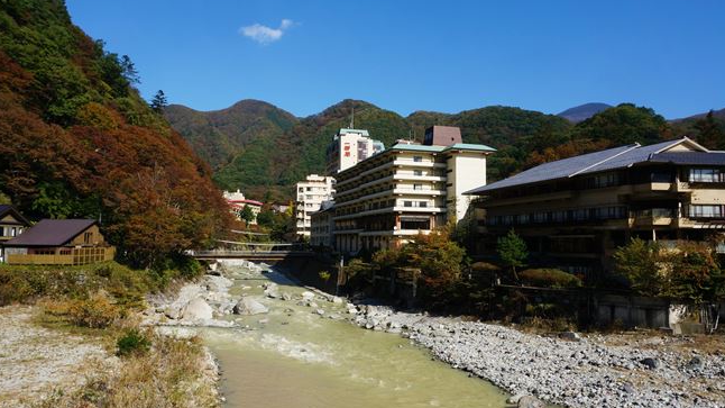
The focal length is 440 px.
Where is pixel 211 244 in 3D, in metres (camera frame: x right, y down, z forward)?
(-20.00, 5.36, 57.97)

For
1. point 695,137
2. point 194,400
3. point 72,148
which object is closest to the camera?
point 194,400

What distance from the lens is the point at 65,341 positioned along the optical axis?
19882 mm

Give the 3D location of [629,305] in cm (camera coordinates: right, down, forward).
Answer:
(1462, 554, 2395)

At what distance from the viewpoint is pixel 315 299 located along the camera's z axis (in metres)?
44.3

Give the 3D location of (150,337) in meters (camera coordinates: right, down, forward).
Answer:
(-10.09, 6.37, 20.82)

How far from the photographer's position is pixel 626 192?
2817 cm

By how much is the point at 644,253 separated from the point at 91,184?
44838 mm

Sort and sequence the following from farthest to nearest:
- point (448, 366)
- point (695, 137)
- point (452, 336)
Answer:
1. point (695, 137)
2. point (452, 336)
3. point (448, 366)

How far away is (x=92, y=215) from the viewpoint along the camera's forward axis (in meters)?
41.3

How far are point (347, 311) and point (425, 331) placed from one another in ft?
34.3

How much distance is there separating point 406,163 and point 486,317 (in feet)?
77.6

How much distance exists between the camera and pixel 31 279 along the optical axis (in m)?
28.1

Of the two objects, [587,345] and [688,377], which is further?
[587,345]

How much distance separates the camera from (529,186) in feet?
120

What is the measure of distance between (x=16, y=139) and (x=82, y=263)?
47.1 ft

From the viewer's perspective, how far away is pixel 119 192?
131ft

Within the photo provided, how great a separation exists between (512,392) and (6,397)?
17069mm

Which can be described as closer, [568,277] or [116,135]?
[568,277]

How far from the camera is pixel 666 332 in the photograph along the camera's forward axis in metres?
22.5

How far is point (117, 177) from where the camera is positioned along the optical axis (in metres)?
42.0

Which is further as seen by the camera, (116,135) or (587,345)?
(116,135)

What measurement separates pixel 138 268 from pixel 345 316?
65.1 feet
